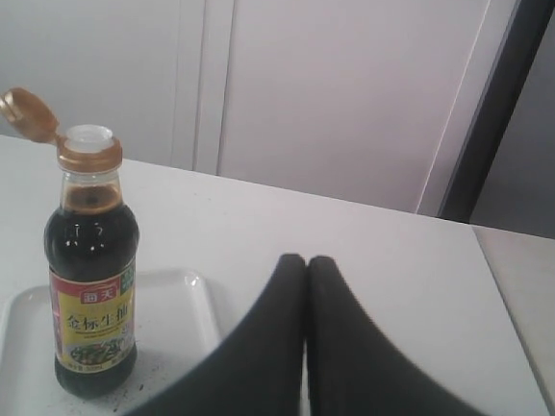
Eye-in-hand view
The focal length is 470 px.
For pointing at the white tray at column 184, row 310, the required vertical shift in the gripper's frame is down.
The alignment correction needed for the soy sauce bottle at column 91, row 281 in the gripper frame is 157 mm left and 133 mm down.
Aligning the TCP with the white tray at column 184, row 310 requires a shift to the left.
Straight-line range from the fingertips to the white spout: 265 mm.
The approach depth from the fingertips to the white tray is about 327 mm.
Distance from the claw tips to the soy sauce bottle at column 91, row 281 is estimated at 289 mm.
